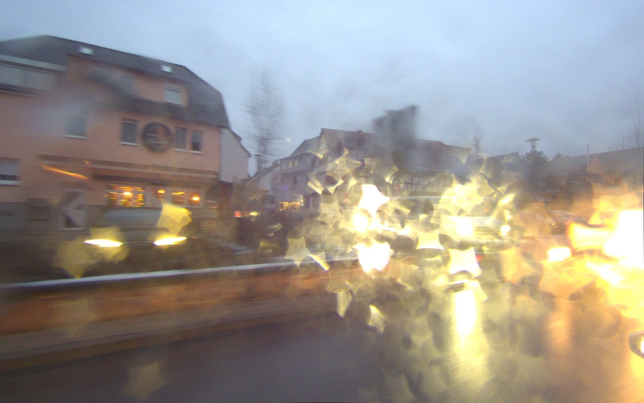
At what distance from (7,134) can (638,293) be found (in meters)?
23.6

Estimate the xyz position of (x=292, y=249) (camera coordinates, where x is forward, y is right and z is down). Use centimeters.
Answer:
(770, -74, 101)

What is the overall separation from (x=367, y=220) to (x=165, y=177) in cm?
1241

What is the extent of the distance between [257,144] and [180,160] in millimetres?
11877

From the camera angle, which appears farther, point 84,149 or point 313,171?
point 313,171

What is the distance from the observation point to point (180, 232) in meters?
5.12

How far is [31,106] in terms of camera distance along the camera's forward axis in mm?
16338

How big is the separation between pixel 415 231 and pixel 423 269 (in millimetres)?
3773

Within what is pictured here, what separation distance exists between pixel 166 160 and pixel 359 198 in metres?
21.1

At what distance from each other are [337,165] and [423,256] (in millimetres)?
25094

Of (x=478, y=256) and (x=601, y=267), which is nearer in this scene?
(x=601, y=267)

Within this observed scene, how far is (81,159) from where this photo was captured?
57.0 ft

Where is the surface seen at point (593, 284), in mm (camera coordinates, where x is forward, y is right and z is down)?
(6236, 5085, 1459)

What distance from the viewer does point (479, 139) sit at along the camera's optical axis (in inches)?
742

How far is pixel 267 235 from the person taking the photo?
24.0ft

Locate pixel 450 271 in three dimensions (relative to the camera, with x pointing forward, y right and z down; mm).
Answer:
(9887, 3785, 1939)

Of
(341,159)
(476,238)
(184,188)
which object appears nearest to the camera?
(476,238)

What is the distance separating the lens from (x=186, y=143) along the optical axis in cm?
2058

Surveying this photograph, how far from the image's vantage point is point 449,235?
32.7ft

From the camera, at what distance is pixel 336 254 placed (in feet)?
24.6

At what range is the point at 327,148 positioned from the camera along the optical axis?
3762 cm

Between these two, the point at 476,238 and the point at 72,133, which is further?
the point at 72,133

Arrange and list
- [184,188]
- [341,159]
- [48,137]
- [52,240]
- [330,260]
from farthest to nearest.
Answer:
1. [341,159]
2. [184,188]
3. [48,137]
4. [330,260]
5. [52,240]
